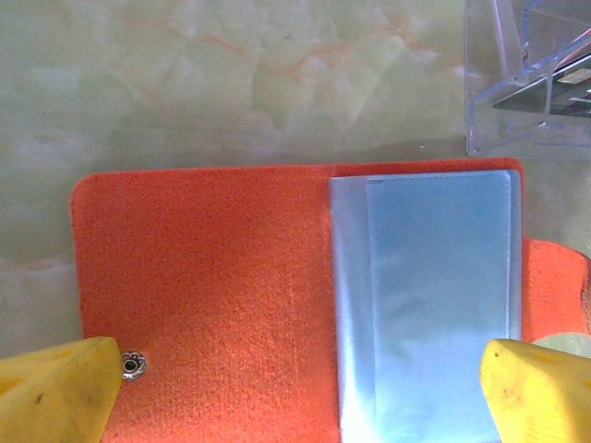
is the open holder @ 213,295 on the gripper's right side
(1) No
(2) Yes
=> 1
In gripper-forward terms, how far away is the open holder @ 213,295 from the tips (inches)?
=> 0.4 inches
